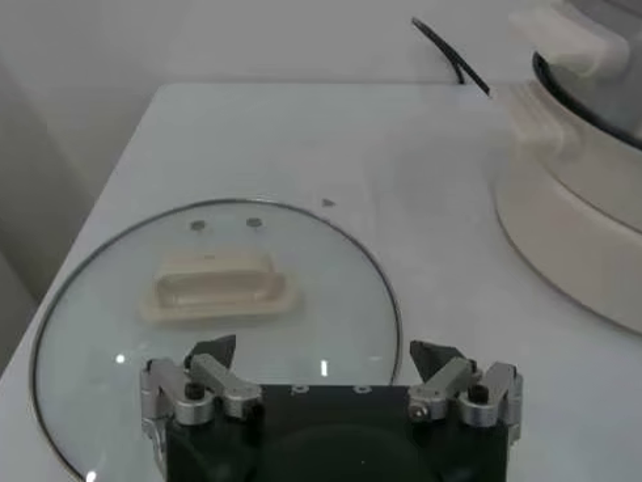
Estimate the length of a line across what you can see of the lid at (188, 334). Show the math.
Real span ≈ 28.5 cm
Endpoints: (32, 400), (371, 258)
Span in the image = √((371 − 32)² + (400 − 258)²) = 368 px
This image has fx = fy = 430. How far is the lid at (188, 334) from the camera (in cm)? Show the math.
Distance = focal length × real span ÷ span in the image = 430 × 28.5 ÷ 368 = 33.3 cm
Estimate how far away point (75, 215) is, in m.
0.81
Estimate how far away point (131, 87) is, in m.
0.64
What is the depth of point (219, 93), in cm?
61.3
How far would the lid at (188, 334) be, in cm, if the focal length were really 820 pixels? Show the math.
Distance = focal length × real span ÷ span in the image = 820 × 28.5 ÷ 368 = 63.5 cm
